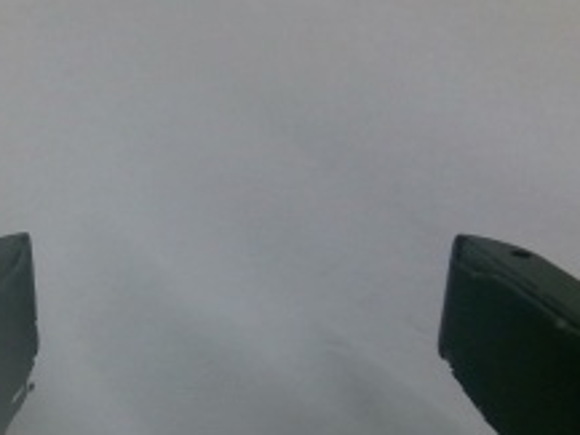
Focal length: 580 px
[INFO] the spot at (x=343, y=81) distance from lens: 17.6 centimeters
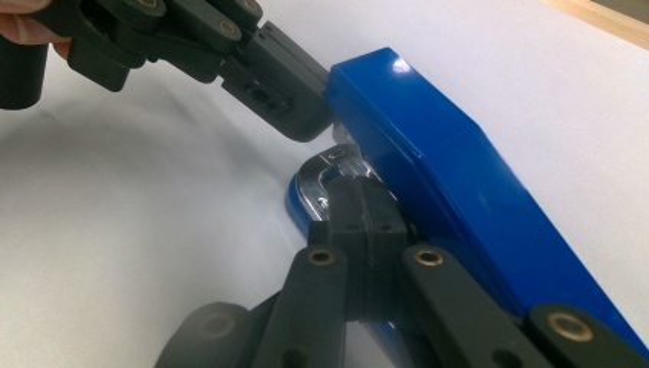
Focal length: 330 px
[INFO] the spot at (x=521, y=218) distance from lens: 8.0 centimeters
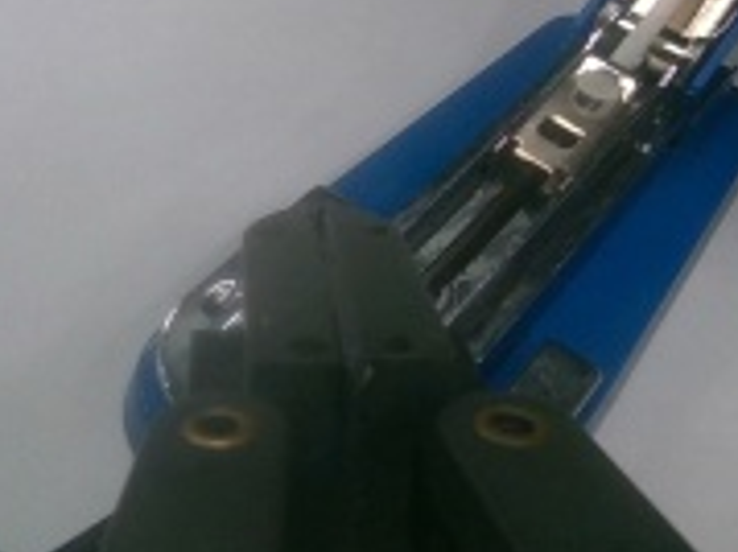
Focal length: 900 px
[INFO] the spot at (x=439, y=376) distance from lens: 8.0 centimeters
